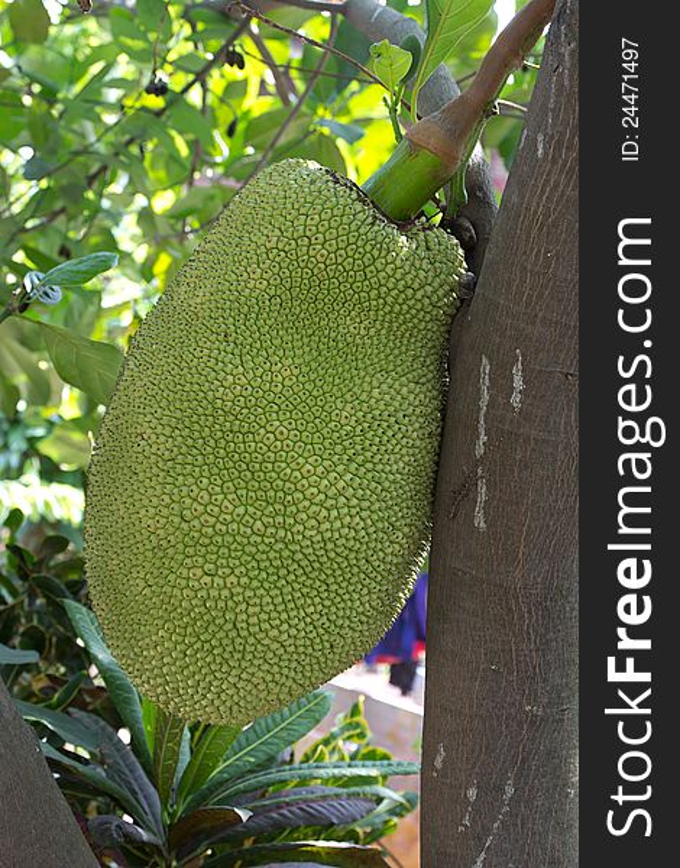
Based on the photo, the length of the green leaf at (313, 776) is estimated at 0.21 m.
Based on the photo, the length of the jackfruit at (272, 447) is estimated at 0.43 m.
Of the jackfruit at (272, 447) and the twig at (298, 103), the one with the larger depth is the twig.
The physical width of the jackfruit at (272, 447) comes out to 0.26 m.
The real width of the sunlit leaf at (83, 360) is roughly 0.05 m.
Looking through the camera, the sunlit leaf at (83, 360) is about 1.62 m away.
